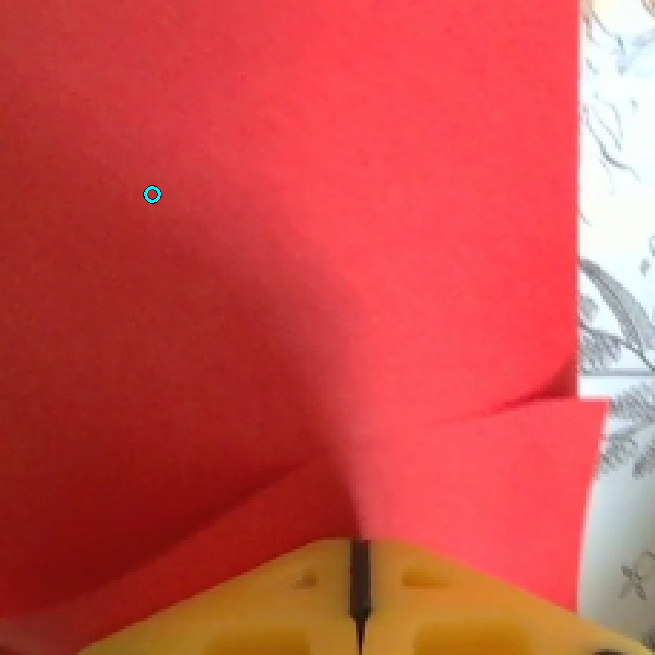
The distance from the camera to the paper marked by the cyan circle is 2.9 inches.
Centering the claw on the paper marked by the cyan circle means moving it 0.8 inches left and 2.0 inches up.
